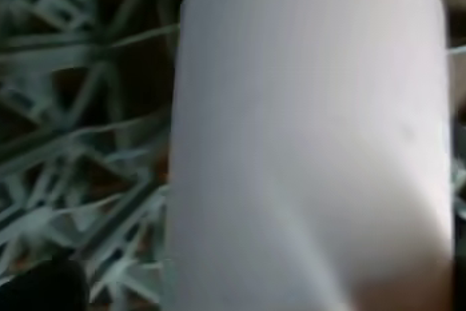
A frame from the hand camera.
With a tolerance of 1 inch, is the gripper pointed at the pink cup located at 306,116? no
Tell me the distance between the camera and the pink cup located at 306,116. It's roughly 3 inches from the lens.
